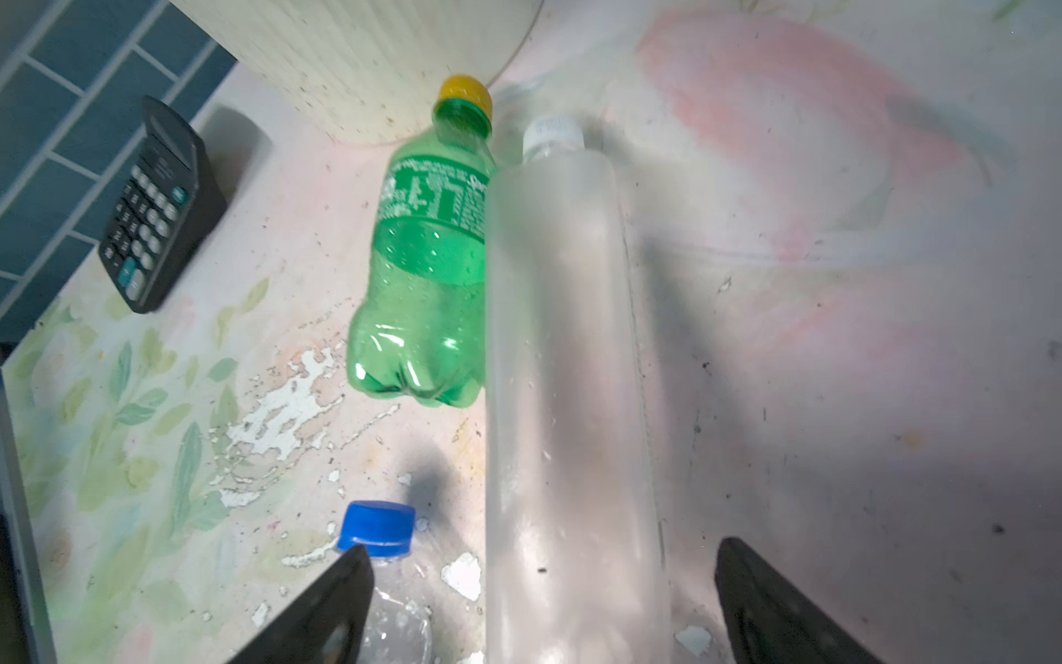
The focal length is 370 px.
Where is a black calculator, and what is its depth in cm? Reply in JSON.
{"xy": [171, 203], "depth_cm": 29.6}
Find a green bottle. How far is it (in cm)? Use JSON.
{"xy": [415, 351], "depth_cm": 15.0}
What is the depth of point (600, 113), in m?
0.219
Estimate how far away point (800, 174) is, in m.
0.174
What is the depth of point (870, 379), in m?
0.146
